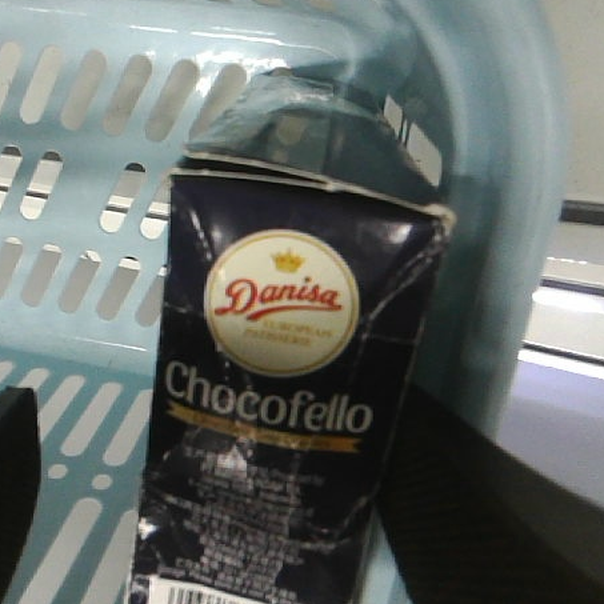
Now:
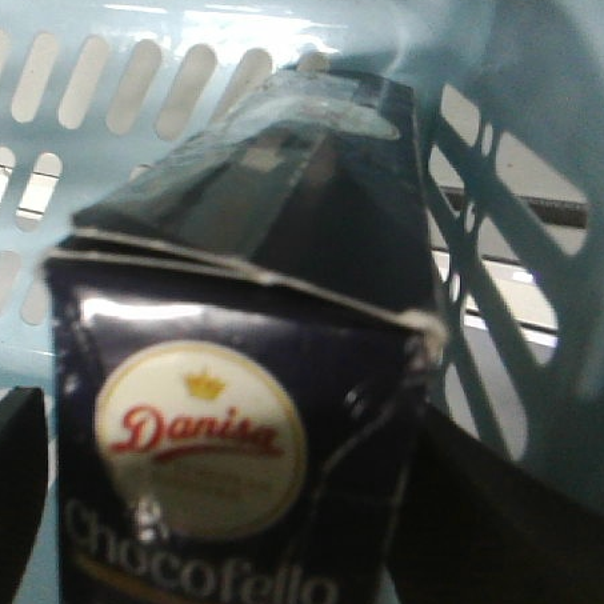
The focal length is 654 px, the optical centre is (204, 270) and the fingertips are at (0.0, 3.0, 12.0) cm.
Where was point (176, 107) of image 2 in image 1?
[163, 113]
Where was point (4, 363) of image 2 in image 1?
[4, 340]
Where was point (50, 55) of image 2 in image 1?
[55, 65]
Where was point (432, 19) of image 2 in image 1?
[375, 40]
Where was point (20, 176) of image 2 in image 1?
[26, 171]
